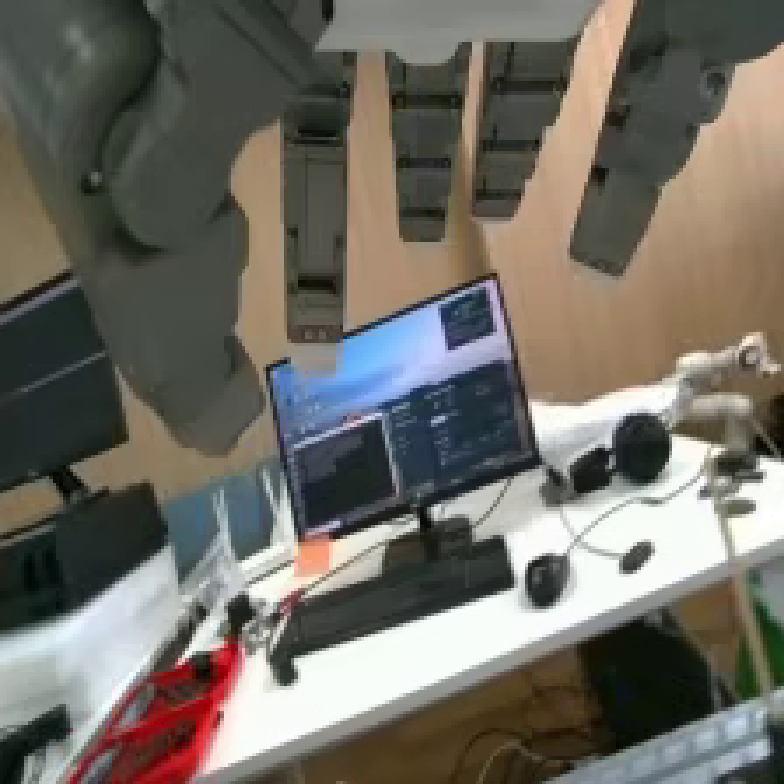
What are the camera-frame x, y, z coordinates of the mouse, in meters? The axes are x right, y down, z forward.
0.227, 0.211, 0.721
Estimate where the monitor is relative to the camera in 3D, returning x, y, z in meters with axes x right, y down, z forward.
0.060, 0.022, 1.019
